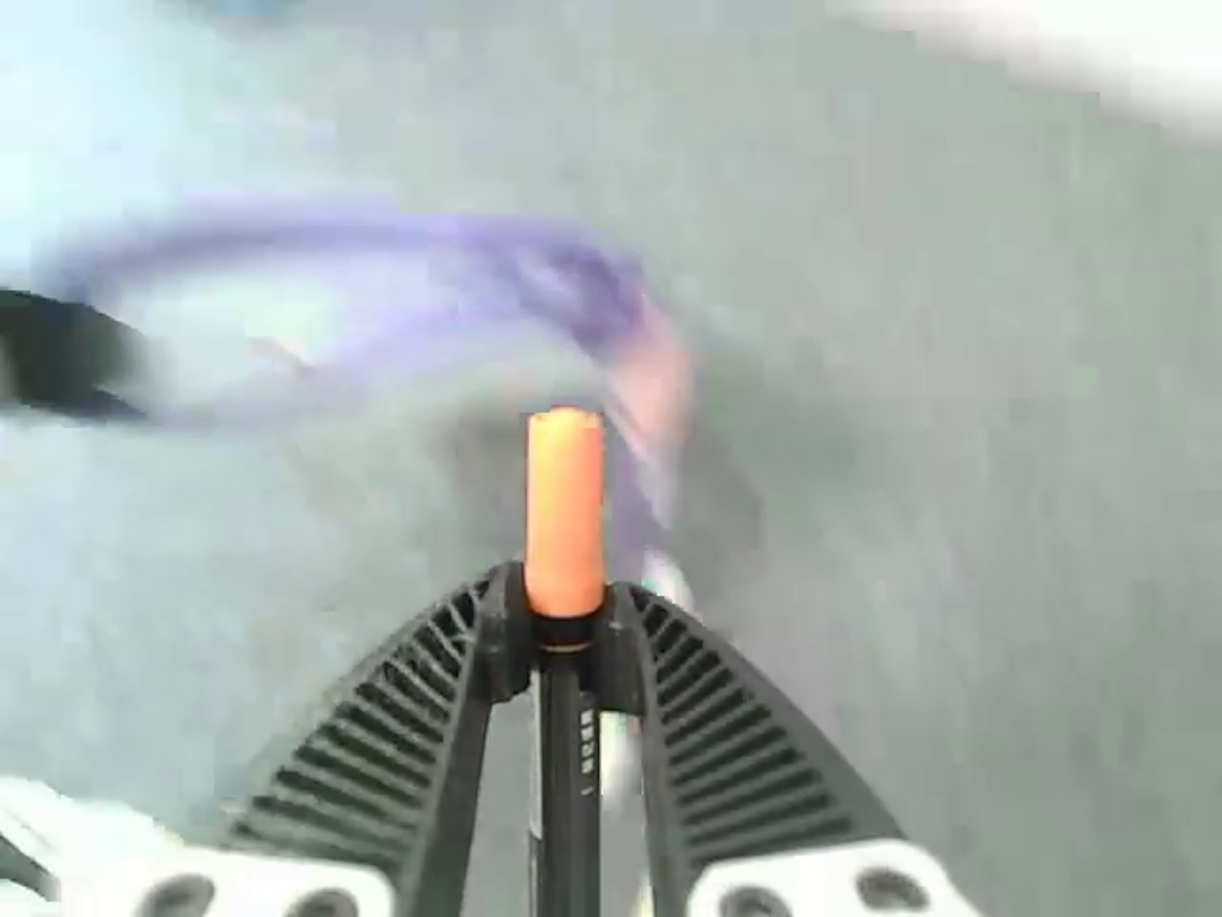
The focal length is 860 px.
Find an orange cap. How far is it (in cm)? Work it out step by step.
Location: (566, 568)
Edges: (527, 513), (600, 513)
Apparent span = 600 - 527 = 73 px
True span ≈ 1.1 cm
Depth = focal length * true span / apparent span = 860 * 1.1 / 73 = 13.0 cm
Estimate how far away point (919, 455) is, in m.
0.373
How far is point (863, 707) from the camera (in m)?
0.328
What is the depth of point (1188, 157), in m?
0.425
